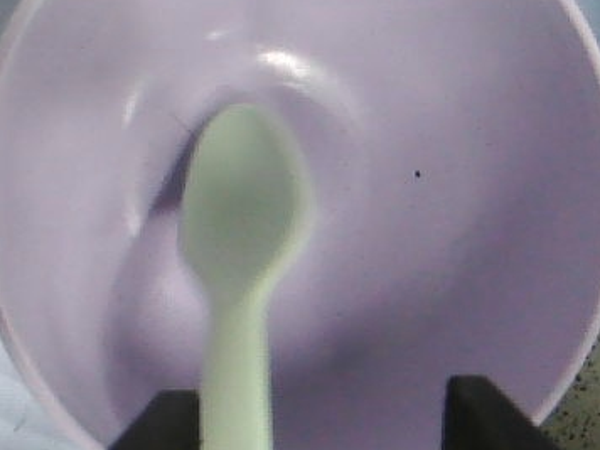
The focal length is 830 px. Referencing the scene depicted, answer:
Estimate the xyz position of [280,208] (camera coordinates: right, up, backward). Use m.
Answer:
(-0.004, 0.004, -0.186)

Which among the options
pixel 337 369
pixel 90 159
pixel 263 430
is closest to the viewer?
pixel 263 430

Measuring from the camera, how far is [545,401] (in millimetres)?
169

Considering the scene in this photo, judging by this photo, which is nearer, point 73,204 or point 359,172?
point 73,204

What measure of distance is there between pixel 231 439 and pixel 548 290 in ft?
0.24

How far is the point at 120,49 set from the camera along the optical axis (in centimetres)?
17.4

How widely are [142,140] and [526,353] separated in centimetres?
9.6

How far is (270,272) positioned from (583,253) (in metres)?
0.07

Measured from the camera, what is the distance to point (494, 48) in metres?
0.17

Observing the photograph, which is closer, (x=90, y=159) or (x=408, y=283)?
(x=90, y=159)

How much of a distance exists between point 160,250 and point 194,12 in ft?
0.18

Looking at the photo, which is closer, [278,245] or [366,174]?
[278,245]

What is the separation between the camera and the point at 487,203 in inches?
7.42

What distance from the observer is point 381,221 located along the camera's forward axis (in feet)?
0.68

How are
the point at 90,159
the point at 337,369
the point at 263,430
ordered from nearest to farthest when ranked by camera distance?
the point at 263,430
the point at 90,159
the point at 337,369

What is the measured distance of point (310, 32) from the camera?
0.20 metres

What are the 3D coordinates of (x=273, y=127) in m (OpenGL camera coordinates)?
(-0.006, 0.023, -0.200)

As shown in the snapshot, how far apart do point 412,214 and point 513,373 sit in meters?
0.05

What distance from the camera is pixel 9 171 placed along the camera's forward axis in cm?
13.6

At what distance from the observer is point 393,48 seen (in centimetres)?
19.1

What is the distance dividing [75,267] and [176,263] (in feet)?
0.11

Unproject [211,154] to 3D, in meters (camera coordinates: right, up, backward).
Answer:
(-0.021, 0.017, -0.195)

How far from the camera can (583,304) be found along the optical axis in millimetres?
168
